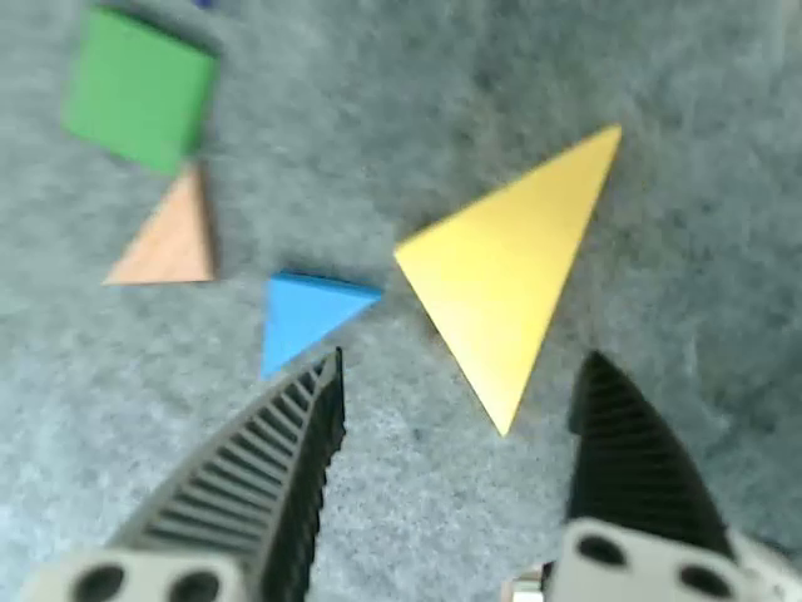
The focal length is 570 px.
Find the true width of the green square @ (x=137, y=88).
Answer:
3.3 centimeters.
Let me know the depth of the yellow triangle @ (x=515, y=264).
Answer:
15.7 centimeters.
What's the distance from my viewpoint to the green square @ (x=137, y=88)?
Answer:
14.7 centimeters.
